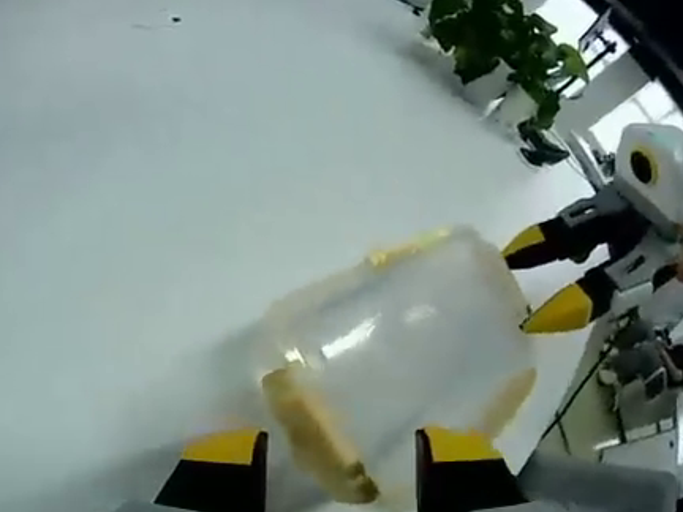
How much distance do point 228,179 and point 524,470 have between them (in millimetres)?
370

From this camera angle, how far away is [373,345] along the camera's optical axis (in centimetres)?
17.2

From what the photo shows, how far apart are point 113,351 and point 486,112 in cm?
71.2

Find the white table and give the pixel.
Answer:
(67, 209)

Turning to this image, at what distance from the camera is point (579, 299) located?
6.68 inches

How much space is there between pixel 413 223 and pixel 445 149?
0.170 meters

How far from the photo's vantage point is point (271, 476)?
145 millimetres

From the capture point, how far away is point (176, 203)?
192 millimetres

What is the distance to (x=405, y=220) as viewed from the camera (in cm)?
29.2

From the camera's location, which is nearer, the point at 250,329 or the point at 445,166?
the point at 250,329

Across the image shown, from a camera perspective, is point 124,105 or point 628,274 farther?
point 124,105

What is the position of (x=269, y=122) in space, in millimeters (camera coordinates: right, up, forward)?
(-62, 114, 266)

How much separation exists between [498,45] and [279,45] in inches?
16.87

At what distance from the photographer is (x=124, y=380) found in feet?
0.434

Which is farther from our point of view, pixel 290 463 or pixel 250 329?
pixel 250 329

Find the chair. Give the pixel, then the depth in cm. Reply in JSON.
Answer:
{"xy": [604, 501], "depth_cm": 16.0}

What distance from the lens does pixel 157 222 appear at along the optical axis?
0.589 feet

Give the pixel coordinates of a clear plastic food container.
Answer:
(407, 343)

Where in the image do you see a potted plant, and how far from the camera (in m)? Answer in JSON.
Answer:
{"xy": [501, 35], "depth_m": 0.473}

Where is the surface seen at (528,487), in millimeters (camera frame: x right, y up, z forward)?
(177, -220, 225)

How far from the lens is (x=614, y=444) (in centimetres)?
166.1
